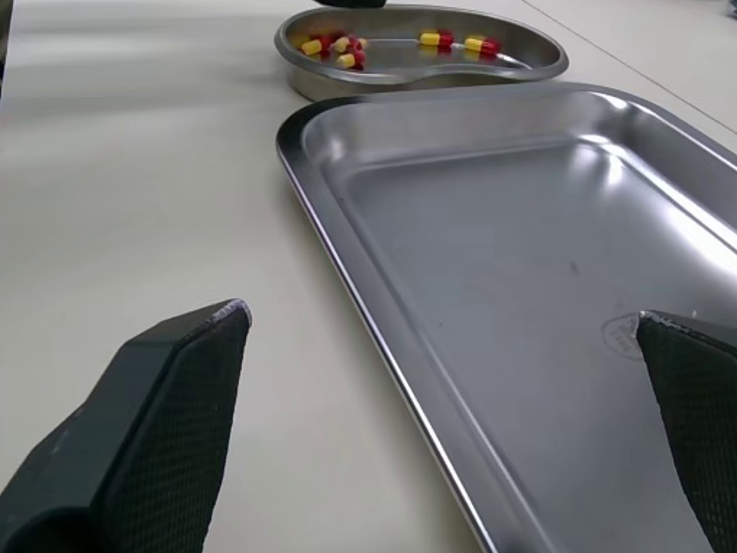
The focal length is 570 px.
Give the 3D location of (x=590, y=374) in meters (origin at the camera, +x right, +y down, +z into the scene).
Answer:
(0.075, 0.034, 0.185)

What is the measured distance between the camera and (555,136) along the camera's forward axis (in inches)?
11.76

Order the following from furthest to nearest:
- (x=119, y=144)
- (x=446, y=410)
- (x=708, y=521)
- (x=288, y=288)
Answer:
(x=119, y=144), (x=288, y=288), (x=446, y=410), (x=708, y=521)

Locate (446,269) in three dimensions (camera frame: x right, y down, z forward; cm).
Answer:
(3.0, -0.2, 21.8)

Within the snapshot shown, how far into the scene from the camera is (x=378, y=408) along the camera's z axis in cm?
16.7

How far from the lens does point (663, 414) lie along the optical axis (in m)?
0.089

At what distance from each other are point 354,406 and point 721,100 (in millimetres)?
361

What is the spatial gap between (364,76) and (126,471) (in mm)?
260

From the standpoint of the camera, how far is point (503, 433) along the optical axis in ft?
0.538

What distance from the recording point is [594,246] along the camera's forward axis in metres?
0.240

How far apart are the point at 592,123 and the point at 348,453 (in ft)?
0.766

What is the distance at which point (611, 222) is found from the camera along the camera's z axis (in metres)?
0.255

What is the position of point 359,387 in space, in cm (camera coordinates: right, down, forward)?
(-0.3, 3.5, 17.2)

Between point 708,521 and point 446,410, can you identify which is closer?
point 708,521

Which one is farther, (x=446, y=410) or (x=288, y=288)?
(x=288, y=288)

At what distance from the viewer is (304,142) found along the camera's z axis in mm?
236

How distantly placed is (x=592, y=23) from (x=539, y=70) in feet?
0.647

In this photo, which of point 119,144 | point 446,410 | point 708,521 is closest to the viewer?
point 708,521

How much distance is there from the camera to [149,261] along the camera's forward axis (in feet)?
0.684

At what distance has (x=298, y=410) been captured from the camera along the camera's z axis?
0.164m

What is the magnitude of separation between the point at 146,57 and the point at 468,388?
28.1 cm

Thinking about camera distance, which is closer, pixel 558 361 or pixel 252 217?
pixel 558 361

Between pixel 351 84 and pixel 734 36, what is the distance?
1.367 ft
